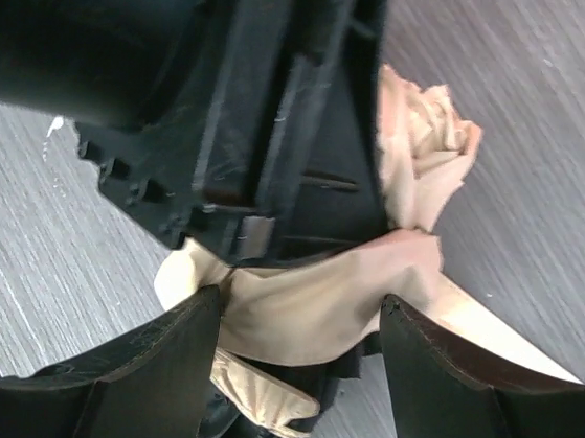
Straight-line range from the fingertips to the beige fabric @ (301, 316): 15 millimetres.
